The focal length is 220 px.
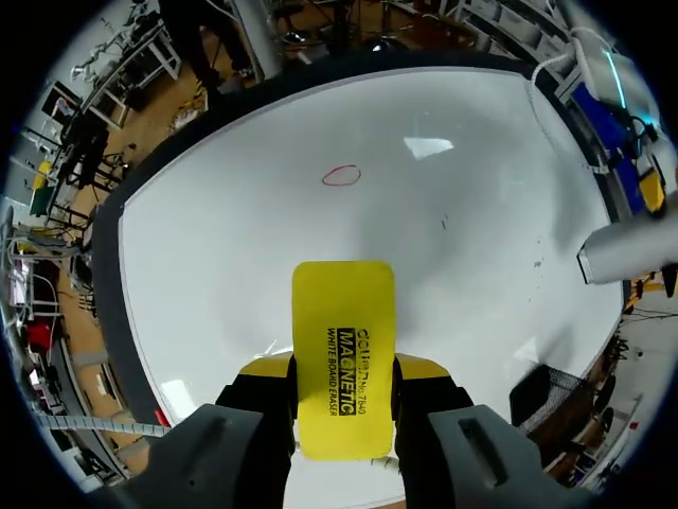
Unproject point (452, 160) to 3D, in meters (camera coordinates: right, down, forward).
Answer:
(0.126, -0.115, 0.220)

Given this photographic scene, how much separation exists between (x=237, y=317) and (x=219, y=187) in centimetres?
15.4

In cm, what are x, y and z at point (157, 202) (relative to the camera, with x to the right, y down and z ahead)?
(-27.6, -8.5, 23.5)

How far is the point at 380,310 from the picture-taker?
10.0cm

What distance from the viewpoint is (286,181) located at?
225 mm

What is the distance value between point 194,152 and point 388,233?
29.0cm

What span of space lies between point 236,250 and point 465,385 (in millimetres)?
288

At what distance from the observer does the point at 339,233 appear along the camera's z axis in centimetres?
21.5

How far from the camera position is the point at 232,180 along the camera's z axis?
0.23m

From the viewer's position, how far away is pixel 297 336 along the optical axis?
0.10 metres

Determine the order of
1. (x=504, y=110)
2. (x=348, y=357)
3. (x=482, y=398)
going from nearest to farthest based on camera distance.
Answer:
(x=348, y=357)
(x=482, y=398)
(x=504, y=110)

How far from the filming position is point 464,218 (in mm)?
211

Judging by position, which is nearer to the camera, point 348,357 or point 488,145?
point 348,357

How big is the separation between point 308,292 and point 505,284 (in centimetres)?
21.9

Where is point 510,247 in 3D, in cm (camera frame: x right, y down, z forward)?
(18.9, -1.4, 20.4)

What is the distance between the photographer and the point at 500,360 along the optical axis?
0.622 ft

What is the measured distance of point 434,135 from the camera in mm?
225

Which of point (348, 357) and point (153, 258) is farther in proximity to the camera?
point (153, 258)

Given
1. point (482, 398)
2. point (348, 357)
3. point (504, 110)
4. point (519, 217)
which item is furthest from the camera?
point (504, 110)

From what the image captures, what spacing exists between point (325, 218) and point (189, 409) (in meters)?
0.31

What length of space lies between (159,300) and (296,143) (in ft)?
0.88

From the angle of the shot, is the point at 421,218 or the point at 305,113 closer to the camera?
the point at 421,218

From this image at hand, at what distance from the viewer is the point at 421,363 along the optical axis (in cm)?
9.0
